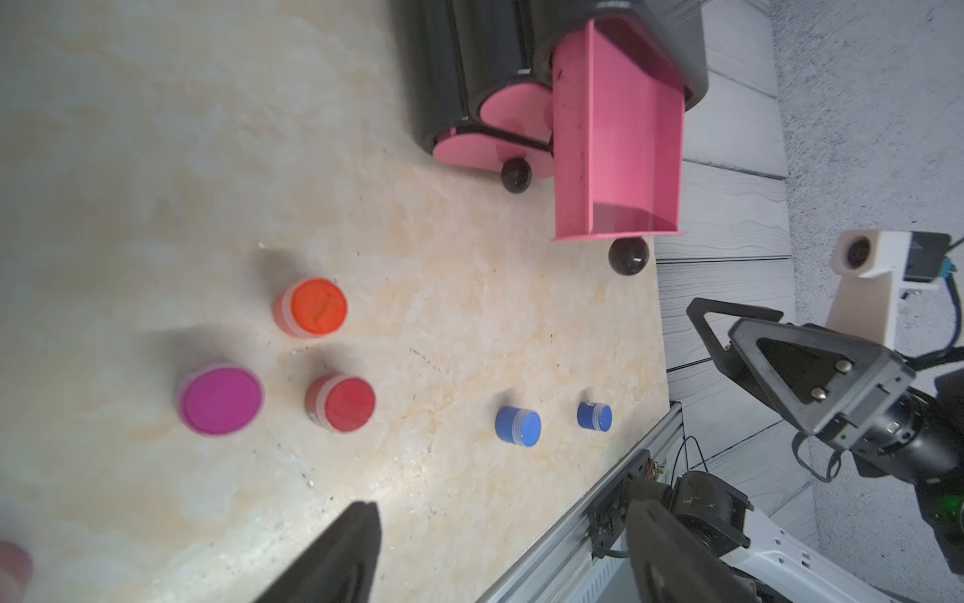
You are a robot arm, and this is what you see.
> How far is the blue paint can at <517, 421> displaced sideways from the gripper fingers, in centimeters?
It comes to 2.5 cm to the right.
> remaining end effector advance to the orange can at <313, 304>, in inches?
Looks like 4.4 in.
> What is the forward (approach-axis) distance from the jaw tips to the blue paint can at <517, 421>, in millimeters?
Approx. 182 mm.
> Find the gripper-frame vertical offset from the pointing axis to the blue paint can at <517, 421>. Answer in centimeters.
Move 14.0 cm down.
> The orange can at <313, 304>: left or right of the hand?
Going by the photo, left.
